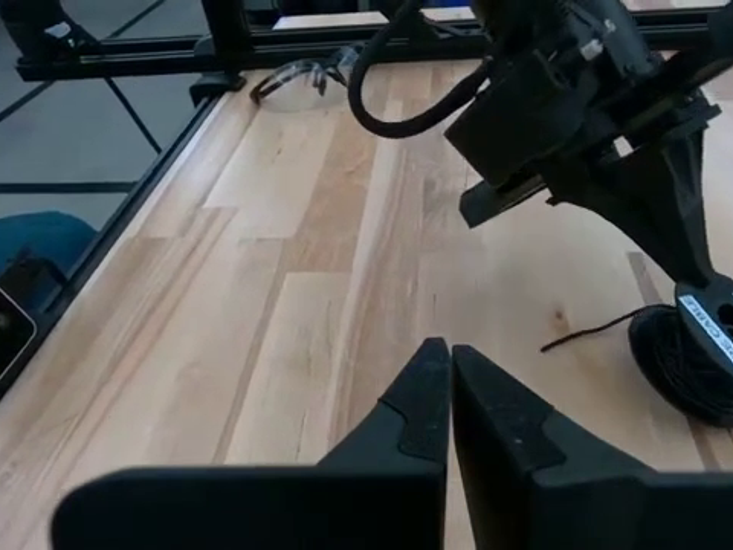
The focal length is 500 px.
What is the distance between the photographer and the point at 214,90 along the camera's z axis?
56.0cm

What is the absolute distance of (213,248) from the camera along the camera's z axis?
0.362 meters

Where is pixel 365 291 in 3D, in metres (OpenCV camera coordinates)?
(0.000, 0.010, 0.313)

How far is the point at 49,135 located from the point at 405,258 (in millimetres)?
2479

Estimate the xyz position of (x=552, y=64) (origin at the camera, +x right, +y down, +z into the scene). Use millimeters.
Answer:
(68, -77, 176)

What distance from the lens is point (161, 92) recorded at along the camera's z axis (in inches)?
96.26

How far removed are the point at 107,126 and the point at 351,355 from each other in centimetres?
240.0

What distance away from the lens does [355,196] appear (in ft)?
1.273

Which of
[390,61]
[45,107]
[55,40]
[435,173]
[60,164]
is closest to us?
[435,173]

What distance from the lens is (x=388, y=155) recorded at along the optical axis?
42.5 cm

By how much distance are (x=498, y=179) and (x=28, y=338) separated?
282 millimetres

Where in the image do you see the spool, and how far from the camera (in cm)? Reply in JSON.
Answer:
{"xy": [721, 359], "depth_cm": 19.6}

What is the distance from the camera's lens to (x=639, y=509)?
36mm

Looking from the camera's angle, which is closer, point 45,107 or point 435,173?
point 435,173

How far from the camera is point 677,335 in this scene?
0.739 feet

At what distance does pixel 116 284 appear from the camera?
1.139 feet

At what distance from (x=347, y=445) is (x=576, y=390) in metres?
0.215

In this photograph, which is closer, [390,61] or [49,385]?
[49,385]
